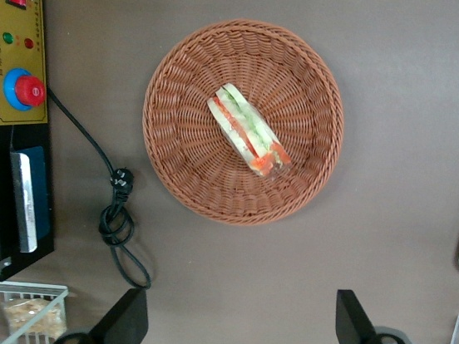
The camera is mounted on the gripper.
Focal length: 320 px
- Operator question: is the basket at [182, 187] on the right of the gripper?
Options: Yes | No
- No
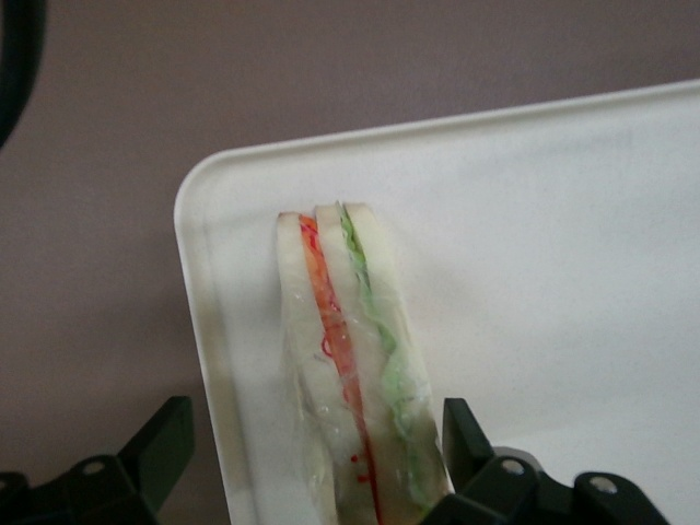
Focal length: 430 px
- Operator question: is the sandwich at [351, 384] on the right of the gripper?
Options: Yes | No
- Yes
